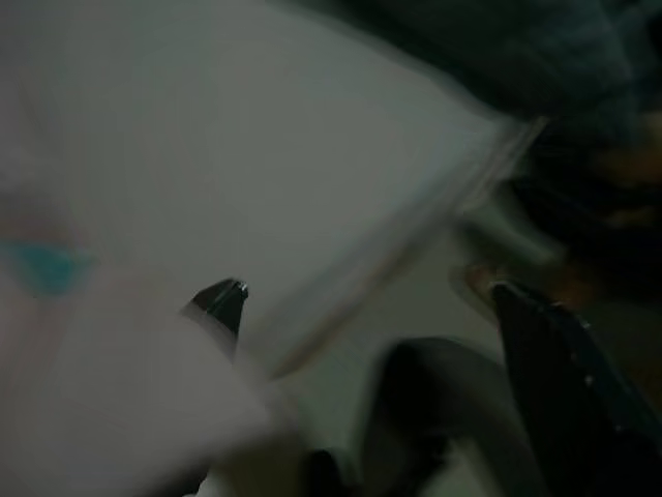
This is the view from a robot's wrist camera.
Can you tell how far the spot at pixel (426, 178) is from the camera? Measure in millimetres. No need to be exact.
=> 296
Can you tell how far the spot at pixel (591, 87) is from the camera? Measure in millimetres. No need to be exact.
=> 403
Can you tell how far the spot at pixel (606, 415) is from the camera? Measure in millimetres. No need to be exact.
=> 64
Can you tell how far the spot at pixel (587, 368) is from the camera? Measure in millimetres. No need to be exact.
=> 72
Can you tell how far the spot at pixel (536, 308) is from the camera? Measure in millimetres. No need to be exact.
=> 88
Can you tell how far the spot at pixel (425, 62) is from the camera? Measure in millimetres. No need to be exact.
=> 371
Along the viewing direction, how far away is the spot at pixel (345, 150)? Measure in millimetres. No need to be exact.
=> 257
